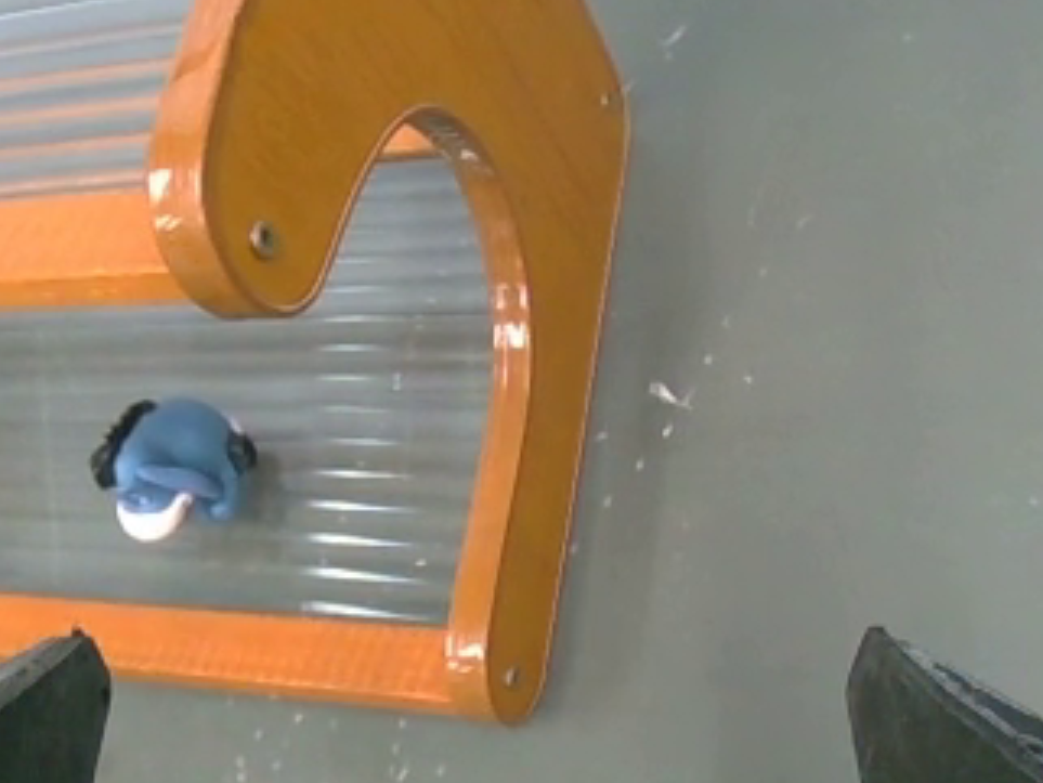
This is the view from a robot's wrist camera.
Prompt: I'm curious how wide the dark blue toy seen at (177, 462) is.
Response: My estimate is 3.1cm.

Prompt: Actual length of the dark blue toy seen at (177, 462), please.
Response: 4.4cm, roughly.

